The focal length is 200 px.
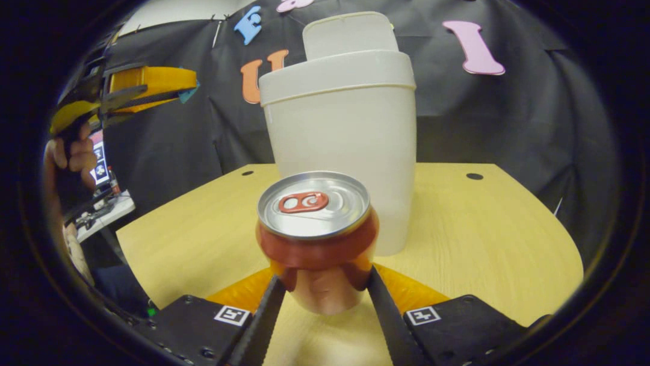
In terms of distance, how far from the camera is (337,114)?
18.4cm

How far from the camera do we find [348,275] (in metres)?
0.09

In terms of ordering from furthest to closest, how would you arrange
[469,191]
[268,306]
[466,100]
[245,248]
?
[466,100], [469,191], [245,248], [268,306]

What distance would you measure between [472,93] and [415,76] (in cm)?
20.5

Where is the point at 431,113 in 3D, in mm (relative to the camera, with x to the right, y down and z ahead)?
(346, -259, 520)

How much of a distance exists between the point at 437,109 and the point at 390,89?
19.31 inches

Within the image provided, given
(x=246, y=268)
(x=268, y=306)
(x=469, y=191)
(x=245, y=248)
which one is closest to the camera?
(x=268, y=306)

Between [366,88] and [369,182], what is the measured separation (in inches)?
4.42

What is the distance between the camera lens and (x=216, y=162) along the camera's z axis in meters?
0.99

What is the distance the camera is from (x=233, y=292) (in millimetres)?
88

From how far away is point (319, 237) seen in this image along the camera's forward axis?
2.90 inches

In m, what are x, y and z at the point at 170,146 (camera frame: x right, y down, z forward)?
(-0.825, -0.217, 0.749)

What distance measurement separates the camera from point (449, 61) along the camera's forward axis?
1.324 feet

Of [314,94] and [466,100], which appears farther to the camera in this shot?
[466,100]

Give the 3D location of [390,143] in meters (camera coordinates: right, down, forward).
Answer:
(0.066, -0.045, 0.180)

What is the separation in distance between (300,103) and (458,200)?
14.40 inches

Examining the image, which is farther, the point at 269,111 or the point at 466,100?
the point at 466,100

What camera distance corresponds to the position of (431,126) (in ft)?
1.76

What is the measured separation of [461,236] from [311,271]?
27.0 cm

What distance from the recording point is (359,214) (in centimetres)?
8.1

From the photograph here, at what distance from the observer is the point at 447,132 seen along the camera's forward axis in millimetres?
521

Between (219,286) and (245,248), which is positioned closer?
(219,286)

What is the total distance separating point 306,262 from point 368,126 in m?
0.15
